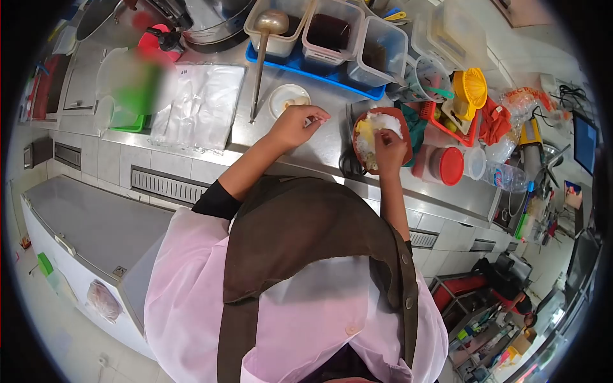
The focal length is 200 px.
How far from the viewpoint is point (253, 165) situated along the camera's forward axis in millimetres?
321

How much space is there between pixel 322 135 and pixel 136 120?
1.821 feet

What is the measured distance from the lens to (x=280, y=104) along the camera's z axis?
0.451 metres

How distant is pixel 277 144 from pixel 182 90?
34.5 centimetres

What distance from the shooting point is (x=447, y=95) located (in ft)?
1.122

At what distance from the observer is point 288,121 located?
32.4cm

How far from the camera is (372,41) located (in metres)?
0.407

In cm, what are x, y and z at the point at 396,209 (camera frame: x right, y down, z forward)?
(18.3, 3.4, 38.2)

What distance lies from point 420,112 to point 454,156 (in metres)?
0.177

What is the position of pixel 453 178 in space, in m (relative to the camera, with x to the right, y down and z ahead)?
(0.411, -0.041, 0.450)

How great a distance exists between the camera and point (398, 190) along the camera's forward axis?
0.388 m

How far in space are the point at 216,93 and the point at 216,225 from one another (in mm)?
352

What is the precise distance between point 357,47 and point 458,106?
38.9 centimetres

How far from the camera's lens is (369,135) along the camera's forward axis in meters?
0.442

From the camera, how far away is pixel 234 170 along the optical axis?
0.327 meters

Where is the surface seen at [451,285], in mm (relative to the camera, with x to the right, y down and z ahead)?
(1753, 1133, 1751)

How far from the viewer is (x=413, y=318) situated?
16.9 centimetres
